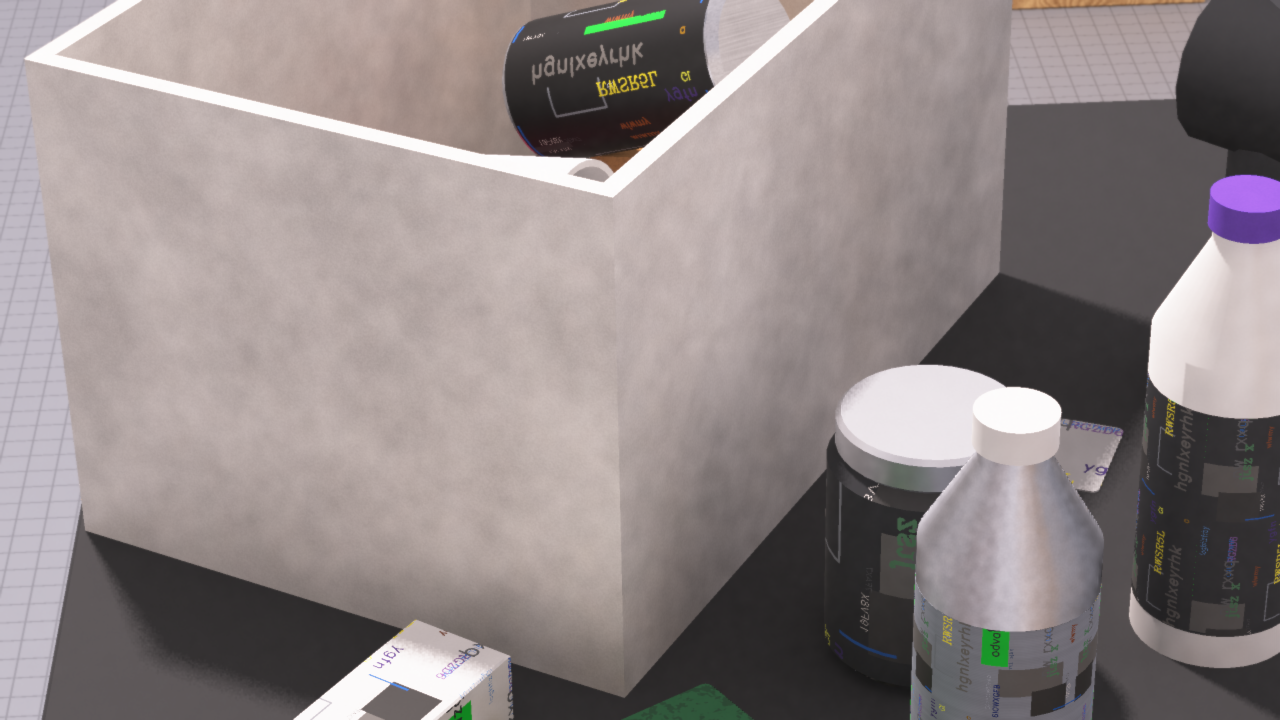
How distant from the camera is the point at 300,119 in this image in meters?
1.157

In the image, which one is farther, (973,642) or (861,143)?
(861,143)

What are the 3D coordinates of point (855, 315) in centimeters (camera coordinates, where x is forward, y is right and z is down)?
(133.9, 9.3, -1.9)

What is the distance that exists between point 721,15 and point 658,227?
0.210 metres

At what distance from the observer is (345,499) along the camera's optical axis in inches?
48.60

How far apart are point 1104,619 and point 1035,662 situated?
0.180 m

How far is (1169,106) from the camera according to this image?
1.650 meters

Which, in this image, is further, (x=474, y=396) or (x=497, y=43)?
(x=497, y=43)

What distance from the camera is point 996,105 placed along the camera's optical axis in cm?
143.9

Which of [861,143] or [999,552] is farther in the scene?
[861,143]

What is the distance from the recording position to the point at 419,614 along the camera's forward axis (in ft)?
4.084

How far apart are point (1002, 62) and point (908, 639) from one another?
13.70 inches

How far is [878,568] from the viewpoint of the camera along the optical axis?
118.3cm

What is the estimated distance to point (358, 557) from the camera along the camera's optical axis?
49.07 inches

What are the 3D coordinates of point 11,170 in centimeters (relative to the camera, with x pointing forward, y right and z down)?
(361.6, -73.1, -22.0)

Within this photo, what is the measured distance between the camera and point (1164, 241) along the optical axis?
4.994ft

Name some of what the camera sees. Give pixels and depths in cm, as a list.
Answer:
- can (625, 69): 134.6 cm

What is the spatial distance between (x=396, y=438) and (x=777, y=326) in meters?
0.167
